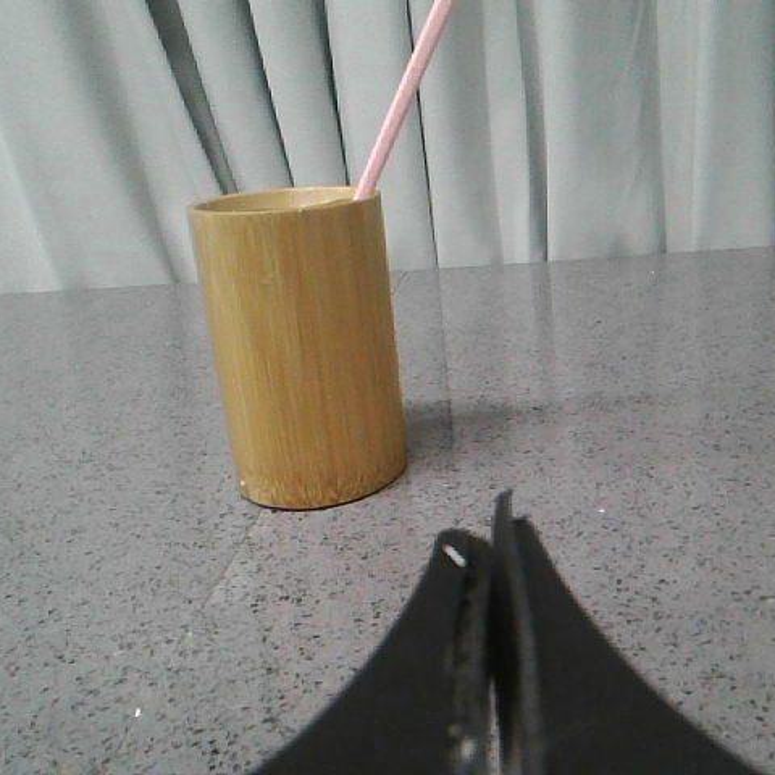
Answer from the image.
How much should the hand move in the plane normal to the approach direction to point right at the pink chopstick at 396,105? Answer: Left: 3.7 cm, then up: 5.7 cm.
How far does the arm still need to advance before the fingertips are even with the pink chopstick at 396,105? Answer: 25.3 cm.
